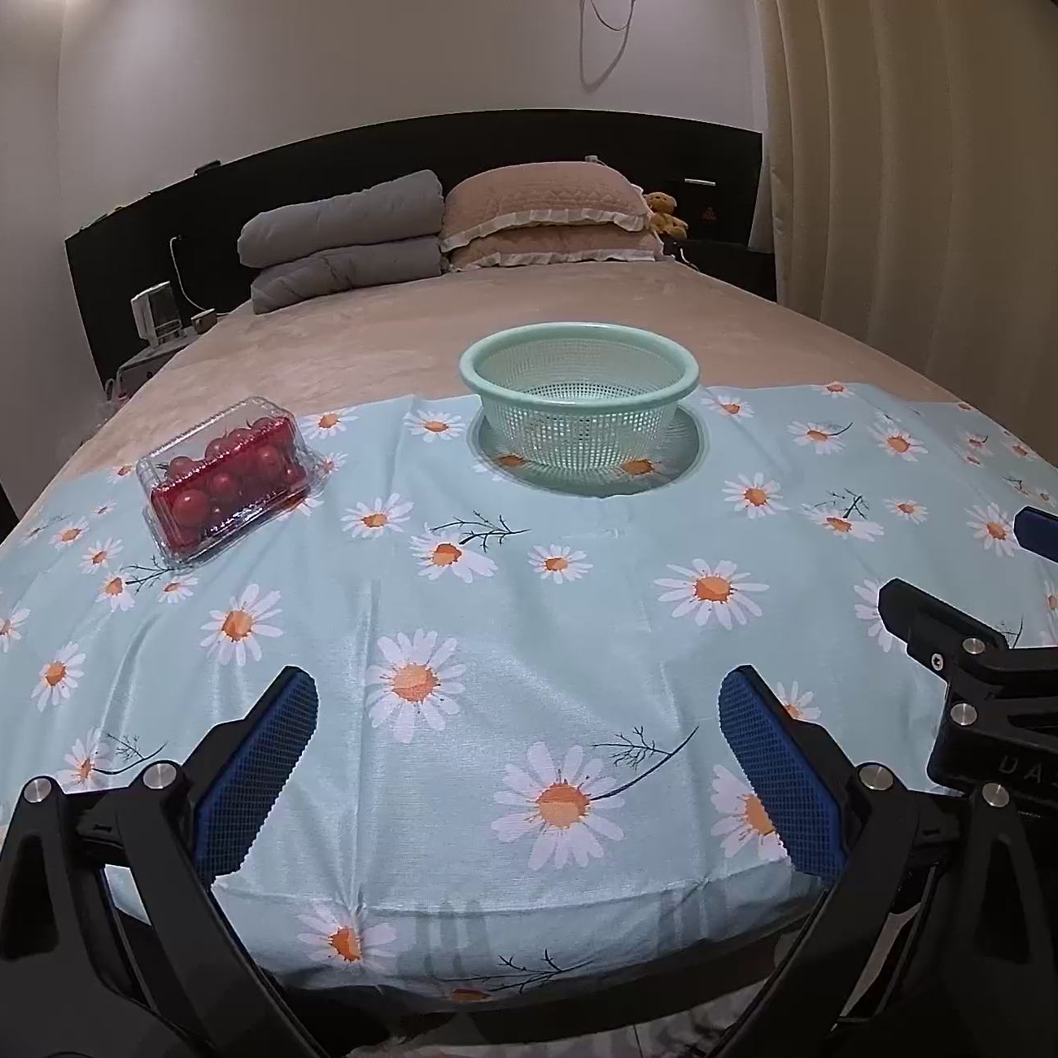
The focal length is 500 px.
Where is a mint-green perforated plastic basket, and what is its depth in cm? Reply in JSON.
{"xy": [591, 373], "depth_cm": 51.3}
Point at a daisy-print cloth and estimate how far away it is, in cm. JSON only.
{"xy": [518, 798], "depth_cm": 21.0}
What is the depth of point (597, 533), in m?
0.35
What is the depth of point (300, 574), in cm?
32.3
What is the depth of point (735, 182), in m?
1.57
